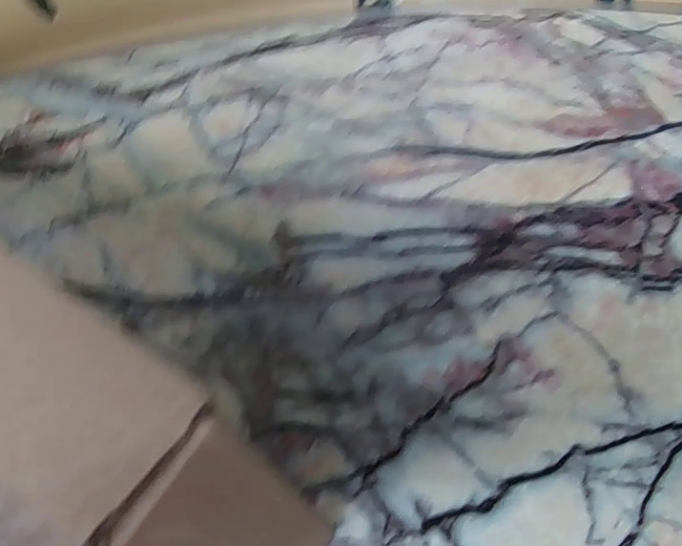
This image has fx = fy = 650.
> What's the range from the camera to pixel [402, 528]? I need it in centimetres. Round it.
26 centimeters
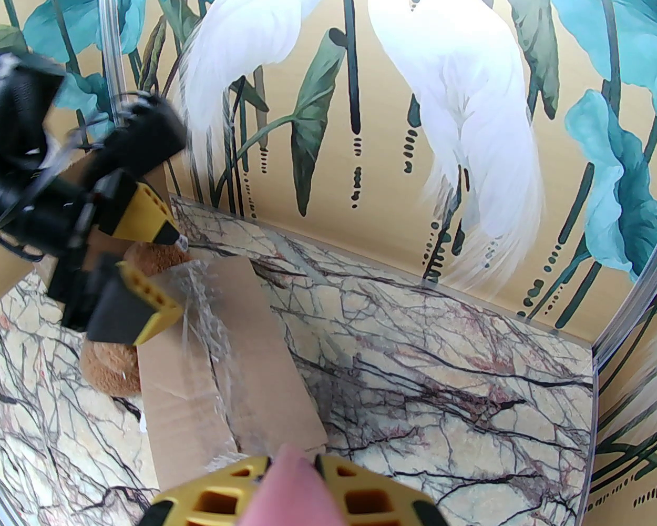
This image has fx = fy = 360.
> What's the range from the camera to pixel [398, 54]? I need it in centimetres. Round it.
43 centimeters
